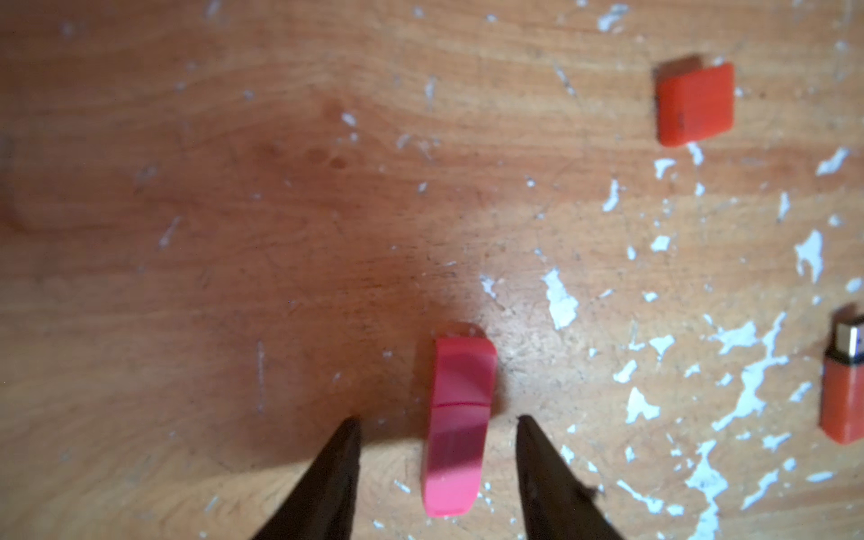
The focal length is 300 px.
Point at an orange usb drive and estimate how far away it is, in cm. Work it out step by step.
Location: (694, 96)
Edge pixels: (688, 73), (704, 138)
Apparent span = sqrt((704 - 688)**2 + (138 - 73)**2) = 67 px
True span ~ 1.7 cm
Distance from the camera = focal length * true span / apparent span = 300 * 1.7 / 67 = 7.6 cm
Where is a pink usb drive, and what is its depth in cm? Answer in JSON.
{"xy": [466, 357], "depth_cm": 8.8}
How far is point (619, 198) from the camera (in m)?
0.091
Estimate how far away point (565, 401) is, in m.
0.106
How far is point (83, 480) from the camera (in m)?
0.086
